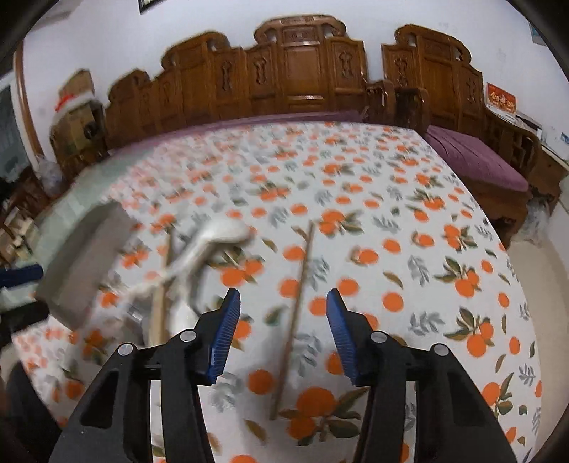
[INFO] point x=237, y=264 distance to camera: 0.230m
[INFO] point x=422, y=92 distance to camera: 0.482m
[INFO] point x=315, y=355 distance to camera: 0.155m
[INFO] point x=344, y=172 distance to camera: 0.341m
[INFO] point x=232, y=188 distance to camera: 0.343m
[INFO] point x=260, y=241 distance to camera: 0.251m
